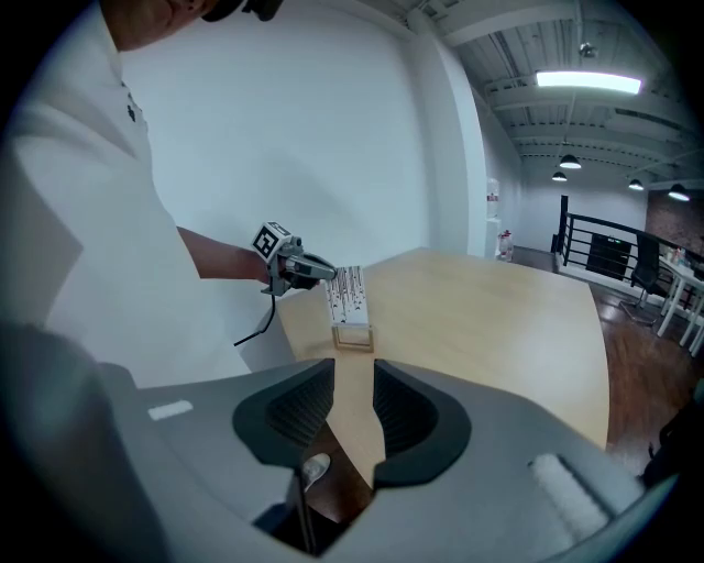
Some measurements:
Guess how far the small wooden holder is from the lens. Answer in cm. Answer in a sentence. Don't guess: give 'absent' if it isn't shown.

I'd say 40.8 cm.

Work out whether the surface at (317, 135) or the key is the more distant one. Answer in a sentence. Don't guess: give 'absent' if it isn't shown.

absent

